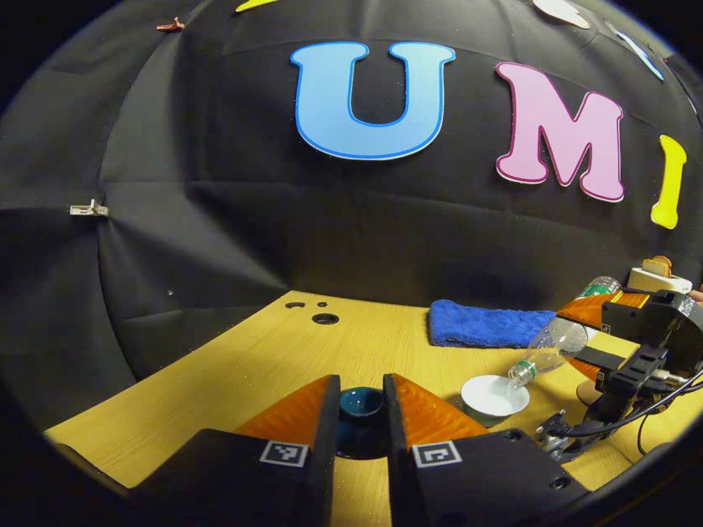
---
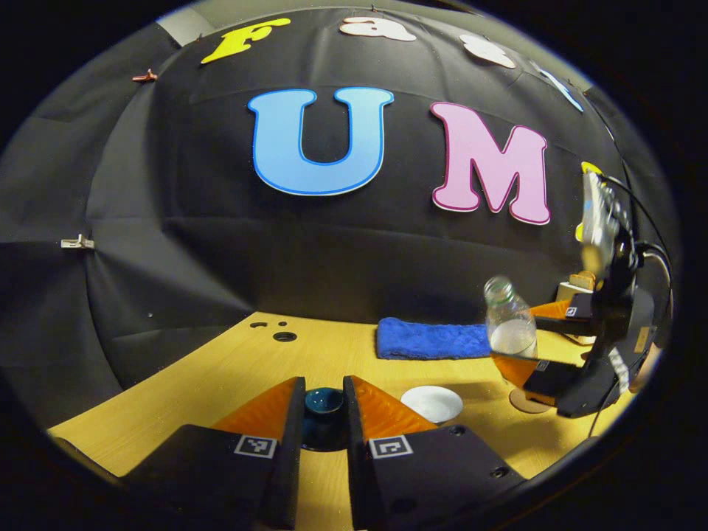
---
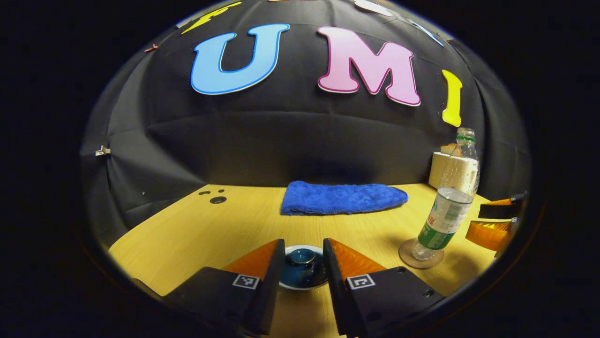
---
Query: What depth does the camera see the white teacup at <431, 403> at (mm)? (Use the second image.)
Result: It's roughly 241 millimeters from the lens.
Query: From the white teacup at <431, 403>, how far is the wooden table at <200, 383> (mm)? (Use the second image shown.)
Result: Straight line: 322 millimeters.
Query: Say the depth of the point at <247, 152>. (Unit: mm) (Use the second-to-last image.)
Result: Roughly 439 millimeters from the viewpoint.
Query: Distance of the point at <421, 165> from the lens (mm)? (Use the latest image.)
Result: Roughly 431 millimeters.
